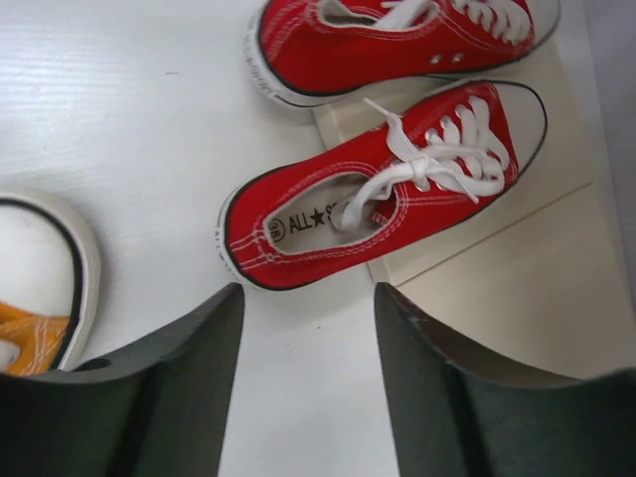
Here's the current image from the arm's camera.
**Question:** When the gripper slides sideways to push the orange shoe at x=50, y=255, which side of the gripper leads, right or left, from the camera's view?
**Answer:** left

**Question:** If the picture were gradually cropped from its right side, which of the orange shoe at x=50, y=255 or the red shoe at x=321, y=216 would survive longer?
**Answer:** the orange shoe

